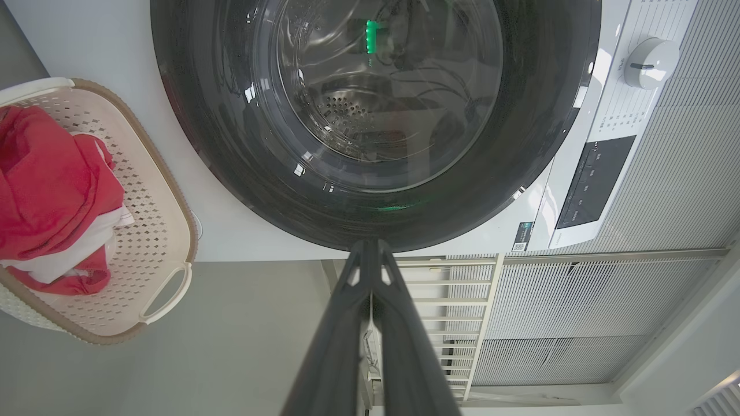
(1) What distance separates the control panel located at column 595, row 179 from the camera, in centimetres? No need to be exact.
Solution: 43 centimetres
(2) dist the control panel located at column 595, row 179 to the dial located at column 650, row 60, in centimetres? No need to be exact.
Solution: 17 centimetres
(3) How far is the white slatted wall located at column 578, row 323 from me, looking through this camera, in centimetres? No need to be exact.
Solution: 190 centimetres
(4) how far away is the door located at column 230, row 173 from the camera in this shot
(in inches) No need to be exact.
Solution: 15 inches
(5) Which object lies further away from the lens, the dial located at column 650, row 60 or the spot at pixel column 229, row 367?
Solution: the spot at pixel column 229, row 367
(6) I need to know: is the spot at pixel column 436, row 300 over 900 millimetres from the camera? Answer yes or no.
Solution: yes
